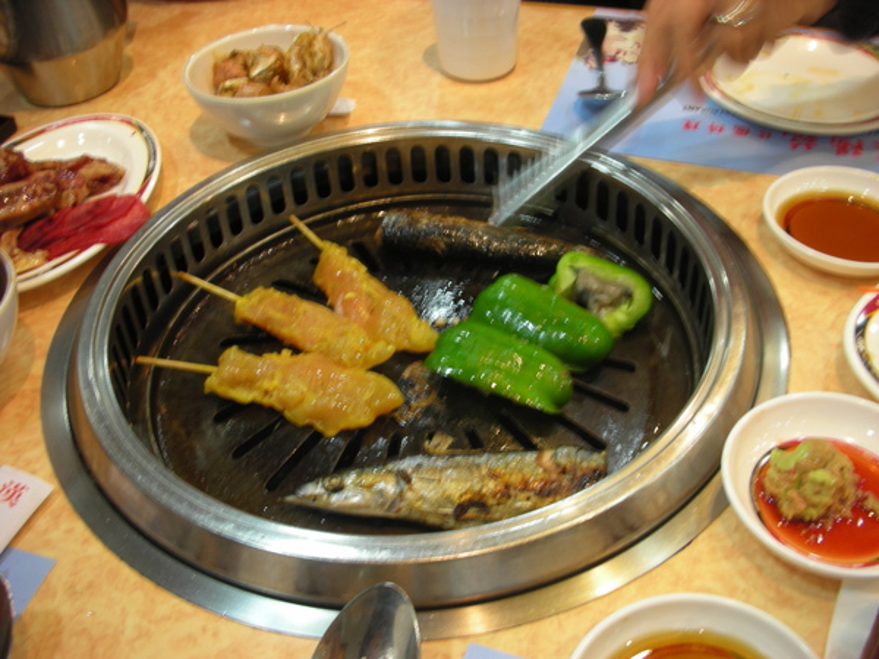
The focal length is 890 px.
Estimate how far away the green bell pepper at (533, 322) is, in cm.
50.3
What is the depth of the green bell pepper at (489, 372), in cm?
48.0
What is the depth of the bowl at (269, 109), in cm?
62.7
